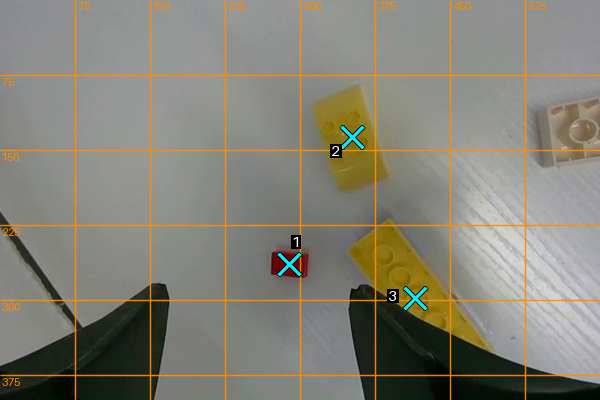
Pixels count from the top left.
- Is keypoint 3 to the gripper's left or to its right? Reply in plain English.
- From the hand's current position, keypoint 3 is to the right.
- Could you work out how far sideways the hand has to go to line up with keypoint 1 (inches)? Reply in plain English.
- To be in line with keypoint 1, the fingertips should slide 0.8 inches to the right.
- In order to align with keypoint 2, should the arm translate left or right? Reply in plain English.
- With the gripper as reference, keypoint 2 sits to the right.
